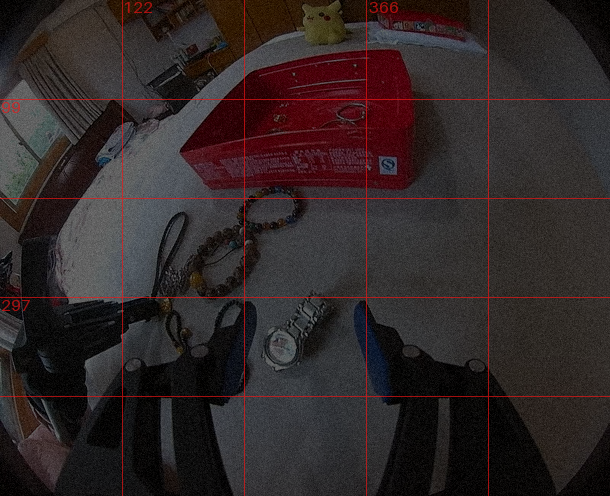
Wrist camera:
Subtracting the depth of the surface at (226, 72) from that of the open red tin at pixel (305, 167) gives -40.5 centimeters.
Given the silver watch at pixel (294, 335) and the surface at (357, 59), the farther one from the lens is the surface at (357, 59).
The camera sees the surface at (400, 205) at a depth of 18.8 centimeters.
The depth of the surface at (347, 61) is 26.5 centimeters.
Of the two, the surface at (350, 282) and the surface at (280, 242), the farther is the surface at (280, 242).
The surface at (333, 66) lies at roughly 27.8 centimeters from the camera.
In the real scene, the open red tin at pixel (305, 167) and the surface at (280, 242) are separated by 7.2 centimeters, point to point.
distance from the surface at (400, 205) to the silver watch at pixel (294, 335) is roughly 13.7 centimeters
